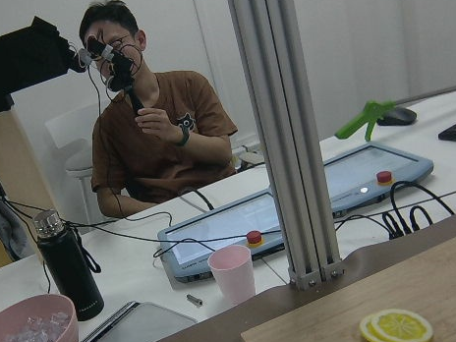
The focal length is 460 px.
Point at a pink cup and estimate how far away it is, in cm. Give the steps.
Pixel: (231, 261)
Edge pixels: (216, 281), (252, 266)
Size in pixels = √((252 - 216)² + (281 - 266)²) = 39 px
Real size ≈ 6.5 cm
Distance from the camera = focal length × real size / size in pixels = 460 × 6.5 / 39 = 76.7 cm
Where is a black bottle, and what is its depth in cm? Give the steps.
Pixel: (58, 245)
Edge pixels: (43, 211), (91, 317)
Size in pixels = √((91 - 43)² + (317 - 211)²) = 116 px
Real size ≈ 23.2 cm
Distance from the camera = focal length × real size / size in pixels = 460 × 23.2 / 116 = 92.0 cm
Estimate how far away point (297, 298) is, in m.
0.597
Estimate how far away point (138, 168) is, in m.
1.630
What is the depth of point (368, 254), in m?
0.633
